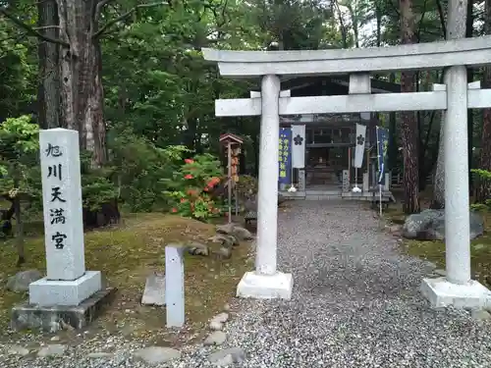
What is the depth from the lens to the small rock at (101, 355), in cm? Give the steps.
Edges: (87, 355), (112, 354)
True size parallel to the image plane ≈ 24.1 cm
Size in pixels = √((112 - 87)² + (355 - 354)²) = 25 px
Focal length ≈ 390 px
Depth = focal length × true size / size in pixels = 390 × 24.1 / 25 = 376.0 cm
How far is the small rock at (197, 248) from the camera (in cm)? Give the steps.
Edges: (185, 247), (209, 249)
True size parallel to the image plane ≈ 41.1 cm
Size in pixels = √((209 - 185)² + (249 - 247)²) = 24 px
Depth = focal length × true size / size in pixels = 390 × 41.1 / 24 = 667.9 cm
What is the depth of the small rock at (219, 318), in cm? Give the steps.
Edges: (213, 317), (228, 317)
True size parallel to the image plane ≈ 18.5 cm
Size in pixels = 228 - 213 = 15 px
Depth = focal length × true size / size in pixels = 390 × 18.5 / 15 = 481.0 cm
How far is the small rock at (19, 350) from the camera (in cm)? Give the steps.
Edges: (8, 349), (29, 352)
True size parallel to the image plane ≈ 20.9 cm
Size in pixels = √((29 - 8)² + (352 - 349)²) = 21 px
Depth = focal length × true size / size in pixels = 390 × 20.9 / 21 = 388.1 cm
